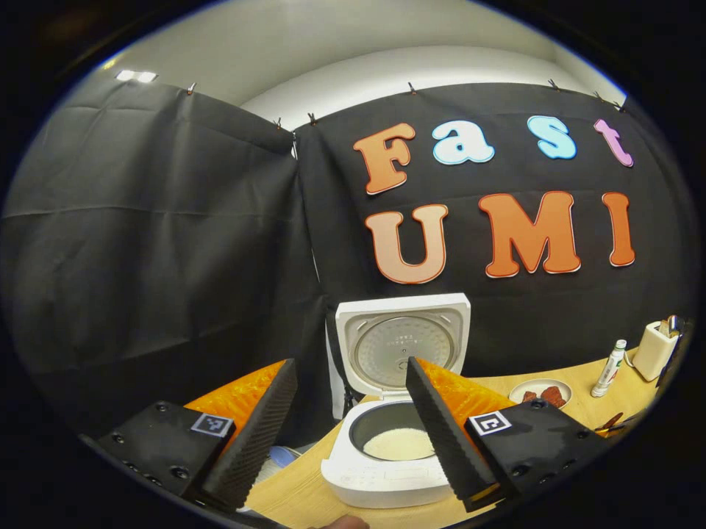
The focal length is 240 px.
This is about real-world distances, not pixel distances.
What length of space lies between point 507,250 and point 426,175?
0.43 metres

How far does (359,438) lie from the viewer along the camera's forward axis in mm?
337

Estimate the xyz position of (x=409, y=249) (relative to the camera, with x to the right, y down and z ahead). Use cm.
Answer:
(20.9, -6.4, 85.3)

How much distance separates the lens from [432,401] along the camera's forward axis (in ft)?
0.29

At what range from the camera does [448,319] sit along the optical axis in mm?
361

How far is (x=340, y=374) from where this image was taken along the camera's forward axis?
1.14m

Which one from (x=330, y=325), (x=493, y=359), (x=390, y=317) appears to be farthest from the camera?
(x=330, y=325)

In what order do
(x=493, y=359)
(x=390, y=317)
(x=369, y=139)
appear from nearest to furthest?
(x=390, y=317), (x=493, y=359), (x=369, y=139)

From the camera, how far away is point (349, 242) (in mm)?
1042

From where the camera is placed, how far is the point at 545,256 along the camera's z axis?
0.59m

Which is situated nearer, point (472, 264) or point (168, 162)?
point (168, 162)

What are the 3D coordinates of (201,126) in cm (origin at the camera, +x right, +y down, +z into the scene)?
(-55.0, -57.7, 58.1)

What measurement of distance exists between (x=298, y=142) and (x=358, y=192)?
591 millimetres

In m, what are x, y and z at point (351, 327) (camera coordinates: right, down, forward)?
(-0.002, 0.129, 0.409)

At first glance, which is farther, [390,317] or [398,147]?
[398,147]

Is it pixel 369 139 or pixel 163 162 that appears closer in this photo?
pixel 163 162

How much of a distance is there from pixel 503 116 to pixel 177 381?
4.936 ft

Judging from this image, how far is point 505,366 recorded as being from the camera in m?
0.68

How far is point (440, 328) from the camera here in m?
0.37

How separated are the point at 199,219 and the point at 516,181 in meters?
1.04

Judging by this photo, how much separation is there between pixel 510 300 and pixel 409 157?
71.4cm

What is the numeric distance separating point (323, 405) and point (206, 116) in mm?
1674

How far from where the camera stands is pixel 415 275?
2.766ft
